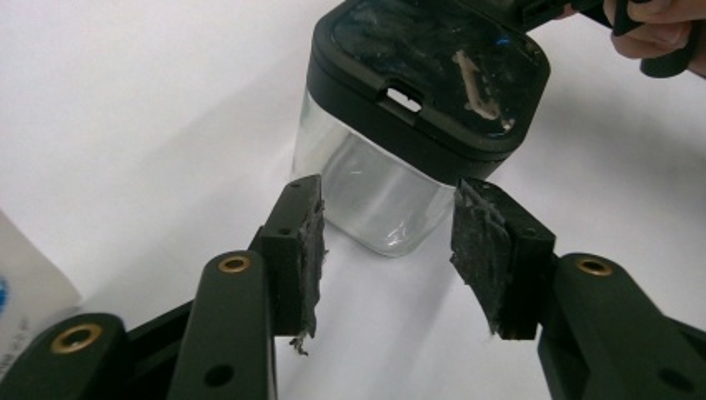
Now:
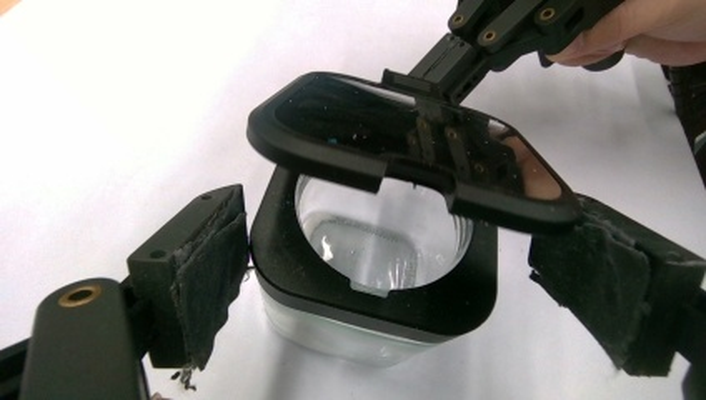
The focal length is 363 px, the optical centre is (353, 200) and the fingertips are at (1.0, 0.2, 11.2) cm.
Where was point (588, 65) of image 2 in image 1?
[648, 61]
